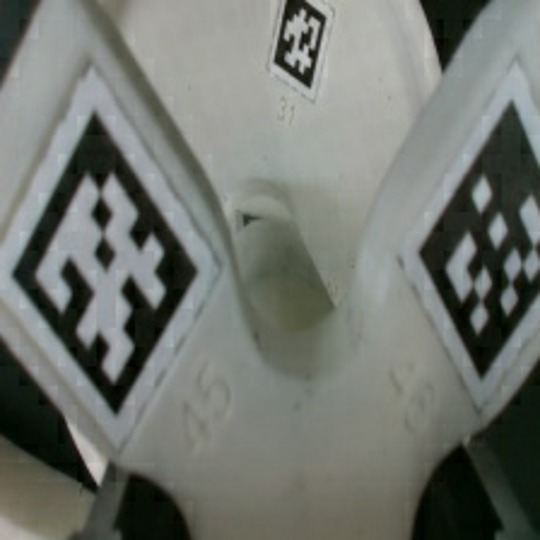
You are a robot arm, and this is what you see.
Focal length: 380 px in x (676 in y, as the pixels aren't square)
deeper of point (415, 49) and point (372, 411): Point (415, 49)
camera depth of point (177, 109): 18.0 cm
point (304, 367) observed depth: 6.8 cm
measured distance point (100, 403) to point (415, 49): 17.4 cm
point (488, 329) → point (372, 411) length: 2.1 cm
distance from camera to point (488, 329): 6.6 cm
